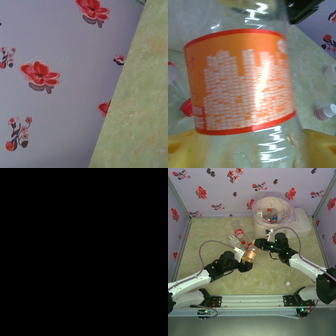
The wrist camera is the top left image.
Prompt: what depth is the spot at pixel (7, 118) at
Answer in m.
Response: 0.678

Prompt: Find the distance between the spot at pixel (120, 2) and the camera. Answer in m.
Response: 0.772

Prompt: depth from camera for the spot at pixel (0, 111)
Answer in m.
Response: 0.674

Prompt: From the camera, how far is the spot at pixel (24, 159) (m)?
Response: 0.690

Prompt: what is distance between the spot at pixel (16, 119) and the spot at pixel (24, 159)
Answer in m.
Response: 0.126

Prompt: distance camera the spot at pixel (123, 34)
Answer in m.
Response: 0.779

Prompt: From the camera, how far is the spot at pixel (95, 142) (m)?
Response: 0.752

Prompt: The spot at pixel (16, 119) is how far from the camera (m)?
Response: 0.685

